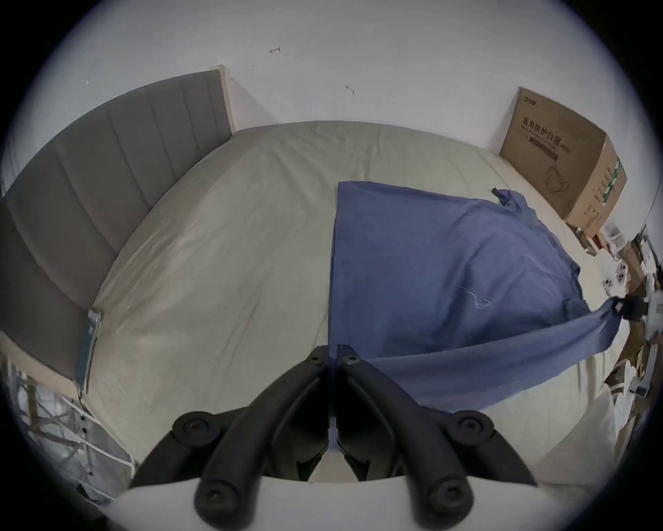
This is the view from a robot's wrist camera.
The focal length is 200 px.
pixel (243, 121) vs pixel (438, 224) farther:
pixel (243, 121)
pixel (332, 298) camera distance:
22.8 cm
pixel (449, 303)-to-pixel (214, 250) depth gap:
5.8 cm
real distance pixel (449, 303) to pixel (438, 224):
15.2 cm
camera depth of pixel (310, 180):
39.1 cm
